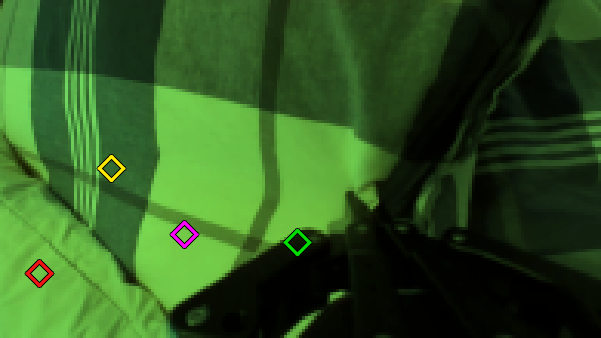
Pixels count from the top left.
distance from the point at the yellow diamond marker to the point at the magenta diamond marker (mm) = 71
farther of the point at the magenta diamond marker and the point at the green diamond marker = point at the magenta diamond marker
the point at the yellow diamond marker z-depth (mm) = 225
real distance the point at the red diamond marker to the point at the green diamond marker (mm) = 216
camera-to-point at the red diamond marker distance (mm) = 234
